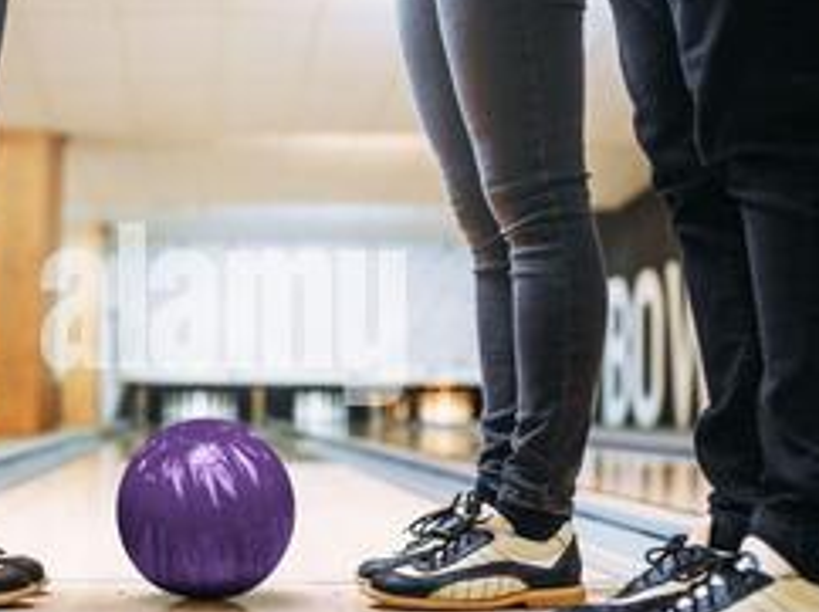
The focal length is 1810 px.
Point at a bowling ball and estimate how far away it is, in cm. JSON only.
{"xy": [204, 508], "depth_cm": 210.1}
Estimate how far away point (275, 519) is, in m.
2.152
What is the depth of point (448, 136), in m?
2.268
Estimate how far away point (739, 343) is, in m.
1.789
